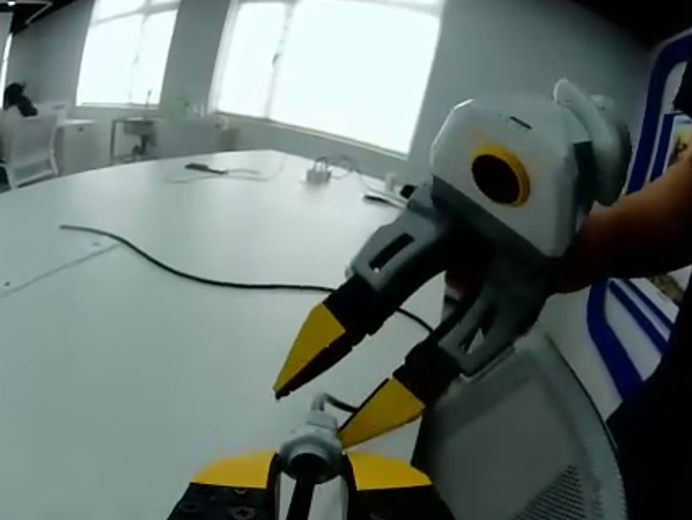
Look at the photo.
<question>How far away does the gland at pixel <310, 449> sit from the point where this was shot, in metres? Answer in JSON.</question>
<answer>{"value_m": 0.099}</answer>
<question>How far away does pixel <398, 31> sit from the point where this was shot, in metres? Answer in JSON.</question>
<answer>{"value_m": 2.184}</answer>
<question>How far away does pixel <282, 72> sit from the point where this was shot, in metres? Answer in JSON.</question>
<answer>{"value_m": 2.590}</answer>
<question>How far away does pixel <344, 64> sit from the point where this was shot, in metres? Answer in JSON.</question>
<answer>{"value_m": 2.412}</answer>
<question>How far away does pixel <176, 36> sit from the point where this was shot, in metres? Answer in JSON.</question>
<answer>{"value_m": 2.659}</answer>
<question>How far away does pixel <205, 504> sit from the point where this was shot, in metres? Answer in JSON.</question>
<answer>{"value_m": 0.064}</answer>
